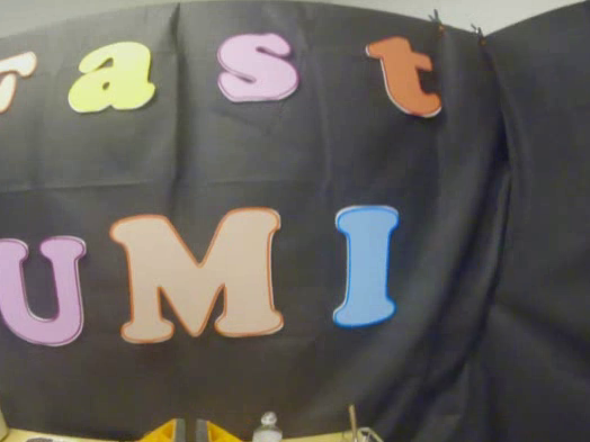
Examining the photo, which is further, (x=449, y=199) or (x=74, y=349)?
(x=449, y=199)

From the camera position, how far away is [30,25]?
696 millimetres

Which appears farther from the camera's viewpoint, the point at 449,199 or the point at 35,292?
the point at 449,199

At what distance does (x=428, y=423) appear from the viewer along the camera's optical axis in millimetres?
831

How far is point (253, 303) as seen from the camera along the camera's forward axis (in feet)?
2.465

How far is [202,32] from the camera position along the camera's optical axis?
2.711 ft

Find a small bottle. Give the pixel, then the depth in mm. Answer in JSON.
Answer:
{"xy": [267, 438], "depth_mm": 582}

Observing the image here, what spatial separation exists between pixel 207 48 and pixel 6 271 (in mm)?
799

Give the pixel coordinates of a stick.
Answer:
(354,420)

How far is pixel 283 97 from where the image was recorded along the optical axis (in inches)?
32.46

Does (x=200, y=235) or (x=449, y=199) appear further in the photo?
(x=449, y=199)

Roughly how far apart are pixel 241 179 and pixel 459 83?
74.8 centimetres

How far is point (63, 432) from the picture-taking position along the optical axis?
0.628m

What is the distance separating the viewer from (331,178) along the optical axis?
817 mm

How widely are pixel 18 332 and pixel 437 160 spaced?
115.0cm

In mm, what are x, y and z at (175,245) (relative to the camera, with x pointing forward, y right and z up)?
(729, -253, -58)

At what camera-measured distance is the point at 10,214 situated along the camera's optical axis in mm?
633

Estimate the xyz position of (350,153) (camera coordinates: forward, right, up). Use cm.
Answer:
(83.4, 13.7, 18.0)

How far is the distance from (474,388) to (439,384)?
0.407 feet
